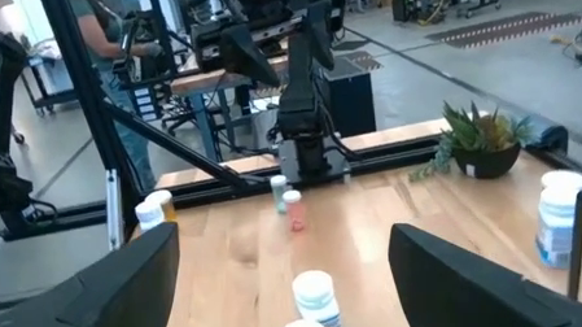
Input: Depth ordering question: the spot at pixel (x=315, y=26) in front of the spot at pixel (x=555, y=34) relative to the camera? (yes/no)
Output: Yes.
Input: Depth ordering question: the spot at pixel (x=357, y=209) in front of the spot at pixel (x=60, y=169) relative to the camera? (yes/no)
Output: Yes.
Input: Depth ordering question: the spot at pixel (x=60, y=136) in front of the spot at pixel (x=437, y=256) relative to the camera? (yes/no)
Output: No.
Input: depth from camera for the spot at pixel (x=65, y=134)
(Unit: centimeters) Just the number.
Output: 412
